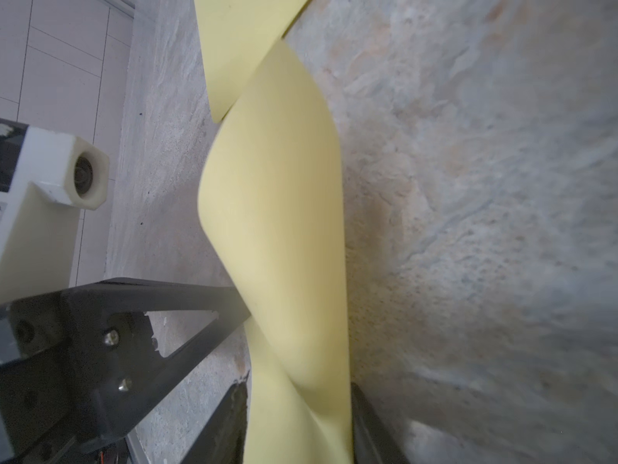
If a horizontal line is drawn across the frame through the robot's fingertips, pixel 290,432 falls below it.
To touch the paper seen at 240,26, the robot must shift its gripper 3.3 cm left, 12.8 cm up and 13.0 cm forward.
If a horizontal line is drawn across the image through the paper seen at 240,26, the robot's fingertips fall below it.
